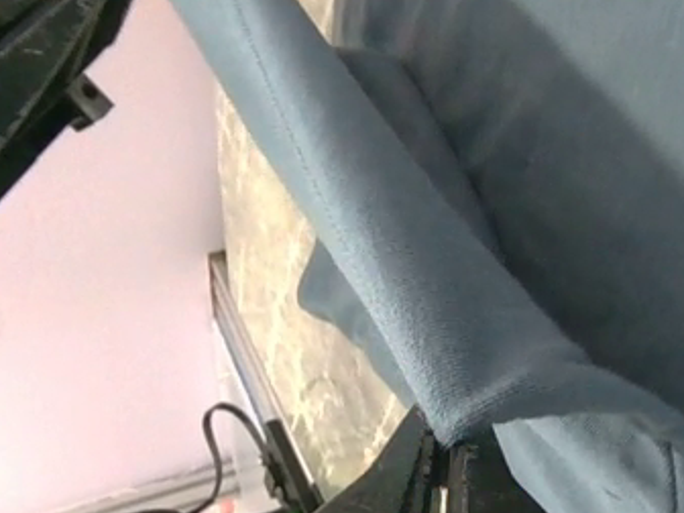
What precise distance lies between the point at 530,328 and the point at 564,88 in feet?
0.265

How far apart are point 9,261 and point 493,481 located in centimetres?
67.1

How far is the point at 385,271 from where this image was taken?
0.152 m

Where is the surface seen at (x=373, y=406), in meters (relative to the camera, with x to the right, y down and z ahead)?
(0.016, 0.075, 0.399)

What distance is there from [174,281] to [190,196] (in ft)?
0.312

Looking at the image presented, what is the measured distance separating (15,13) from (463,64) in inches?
5.09

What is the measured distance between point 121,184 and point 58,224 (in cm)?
6.2

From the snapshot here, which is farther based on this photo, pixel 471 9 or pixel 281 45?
pixel 471 9

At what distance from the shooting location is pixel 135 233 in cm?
72.8

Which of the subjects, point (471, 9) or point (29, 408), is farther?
point (29, 408)

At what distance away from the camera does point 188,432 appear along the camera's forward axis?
2.959ft

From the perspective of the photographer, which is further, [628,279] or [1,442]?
[1,442]

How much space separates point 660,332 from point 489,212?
81mm

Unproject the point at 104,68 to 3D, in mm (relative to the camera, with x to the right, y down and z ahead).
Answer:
(-169, -136, 631)

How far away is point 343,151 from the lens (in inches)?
6.87

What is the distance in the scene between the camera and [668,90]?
161 mm

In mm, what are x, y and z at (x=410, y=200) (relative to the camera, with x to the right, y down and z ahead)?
(14, -11, 167)

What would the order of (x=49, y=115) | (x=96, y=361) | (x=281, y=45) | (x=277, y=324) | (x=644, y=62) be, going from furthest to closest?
(x=96, y=361) > (x=277, y=324) > (x=49, y=115) > (x=281, y=45) > (x=644, y=62)

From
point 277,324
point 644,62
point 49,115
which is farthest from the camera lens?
point 277,324

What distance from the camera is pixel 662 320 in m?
0.175

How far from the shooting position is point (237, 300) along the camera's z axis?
71.1 centimetres

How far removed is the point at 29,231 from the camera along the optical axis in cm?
69.6

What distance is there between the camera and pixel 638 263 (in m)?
0.180
